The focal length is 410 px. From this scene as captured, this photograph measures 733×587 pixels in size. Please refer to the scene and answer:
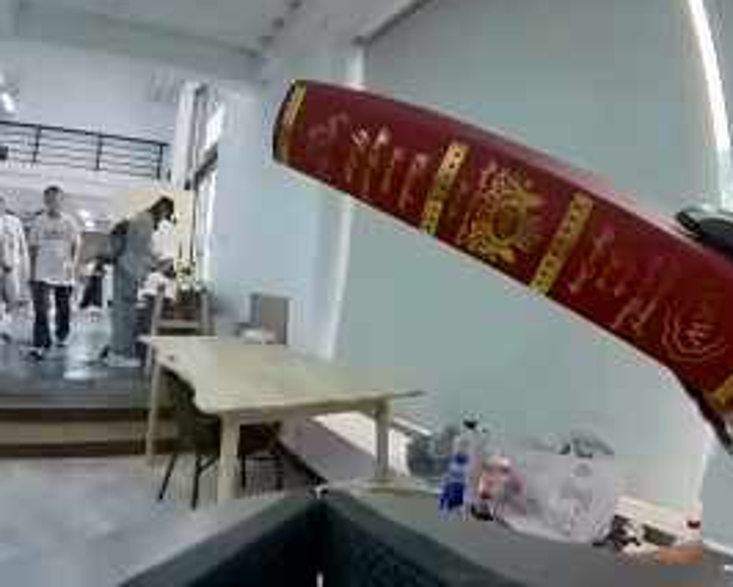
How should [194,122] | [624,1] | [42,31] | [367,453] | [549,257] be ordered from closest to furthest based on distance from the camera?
1. [549,257]
2. [624,1]
3. [367,453]
4. [42,31]
5. [194,122]

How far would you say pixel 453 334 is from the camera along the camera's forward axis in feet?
5.53

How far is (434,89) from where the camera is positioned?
180.9 cm

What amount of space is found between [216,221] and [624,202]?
424.2 cm

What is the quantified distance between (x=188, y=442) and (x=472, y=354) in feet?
3.94

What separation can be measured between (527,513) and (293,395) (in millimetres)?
827

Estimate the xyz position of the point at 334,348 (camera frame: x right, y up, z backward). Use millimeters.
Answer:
(-173, -309, -2316)

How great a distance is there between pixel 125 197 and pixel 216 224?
107.3 centimetres

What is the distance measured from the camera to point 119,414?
7.861ft

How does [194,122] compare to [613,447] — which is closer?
[613,447]

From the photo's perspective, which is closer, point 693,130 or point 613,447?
point 693,130

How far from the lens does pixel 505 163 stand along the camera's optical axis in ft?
0.60

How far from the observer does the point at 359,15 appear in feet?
6.92

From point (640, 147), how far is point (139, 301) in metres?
3.44

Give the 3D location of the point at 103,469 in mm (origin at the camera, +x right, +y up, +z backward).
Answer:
(-1410, -982, -1921)

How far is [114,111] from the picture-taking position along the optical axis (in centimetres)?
404.4

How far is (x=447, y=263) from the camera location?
171.9cm

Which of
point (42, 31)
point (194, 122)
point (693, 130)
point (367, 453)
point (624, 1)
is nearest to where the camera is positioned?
point (693, 130)

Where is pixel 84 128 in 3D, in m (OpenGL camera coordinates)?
(-3.144, 1.881, -3.886)

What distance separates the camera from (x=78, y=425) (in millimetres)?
2188

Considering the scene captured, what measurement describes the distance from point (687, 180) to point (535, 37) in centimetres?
77.6

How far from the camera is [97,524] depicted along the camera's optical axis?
1.46 m

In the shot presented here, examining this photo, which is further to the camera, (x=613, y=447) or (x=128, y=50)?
(x=128, y=50)
